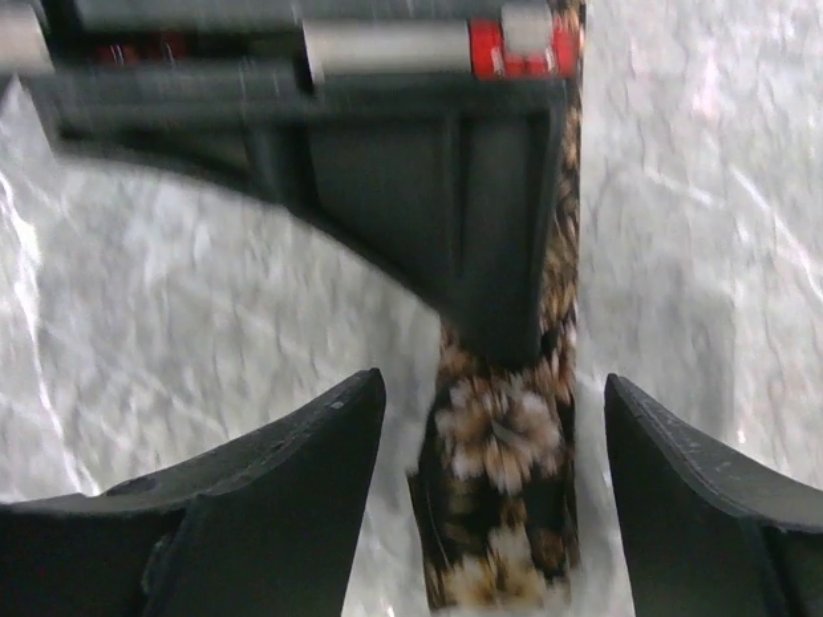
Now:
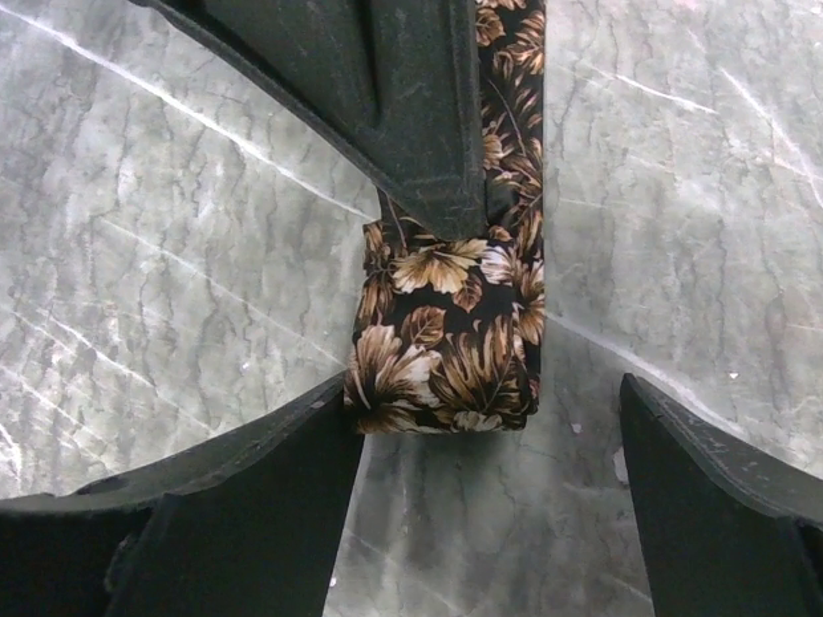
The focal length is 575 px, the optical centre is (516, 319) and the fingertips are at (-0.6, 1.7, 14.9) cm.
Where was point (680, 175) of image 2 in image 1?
[697, 260]
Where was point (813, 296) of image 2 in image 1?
[808, 369]
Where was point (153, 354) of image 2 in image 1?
[226, 405]
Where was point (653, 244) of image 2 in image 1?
[674, 319]
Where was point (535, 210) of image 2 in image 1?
[568, 281]
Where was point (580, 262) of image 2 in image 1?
[611, 332]
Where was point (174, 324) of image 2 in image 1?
[246, 376]
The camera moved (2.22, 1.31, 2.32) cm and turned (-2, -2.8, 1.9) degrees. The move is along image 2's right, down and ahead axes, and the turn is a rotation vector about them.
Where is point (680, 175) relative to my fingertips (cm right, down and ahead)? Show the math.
In image 1: (697, 260)
Lens distortion: small
Corrected for the turn = (697, 260) rotated by (2, 2.8, -1.9) degrees = (727, 232)
Disparity in y = 232 - 175 = 57 px
Pixels from centre = 232 - 319 = -87 px
Depth = (focal length × move down - pixels from centre × move ahead) / disparity = (575 × 1.31 - (-87) × 2.32) / 57 = (753.25 - (-201.84)) / 57 = 955.09 / 57 = 16.8 cm
Right of the camera = (x - centre x) × depth / focal length = (680 - 516) × 16.8 / 575 = 4.8 cm
Down from the camera = (y - centre y) × depth / focal length = (175 - 319) × 16.8 / 575 = -4.2 cm
Offset = (right, down, depth) - fingertips = (4.8, -4.2, 16.8) - (-0.6, 1.7, 14.9) = (5.4, -5.9, 1.9) cm
Between the fingers? no
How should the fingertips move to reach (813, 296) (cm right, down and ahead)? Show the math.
In image 1: (808, 369)
Lens distortion: small
Corrected for the turn = (808, 369) rotated by (2, 2.8, -1.9) degrees = (845, 339)
Disparity in y = 339 - 296 = 43 px
Pixels from centre = 339 - 319 = 20 px
Depth = (focal length × move down - pixels from centre × move ahead) / disparity = (575 × 1.31 - 20 × 2.32) / 43 = (753.25 - 46.4) / 43 = 706.85 / 43 = 16.4 cm
Right of the camera = (x - centre x) × depth / focal length = (813 - 516) × 16.4 / 575 = 8.5 cm
Down from the camera = (y - centre y) × depth / focal length = (296 - 319) × 16.4 / 575 = -0.7 cm
Offset = (right, down, depth) - fingertips = (8.5, -0.7, 16.4) - (-0.6, 1.7, 14.9) = (9.1, -2.4, 1.5) cm
Between the fingers? no
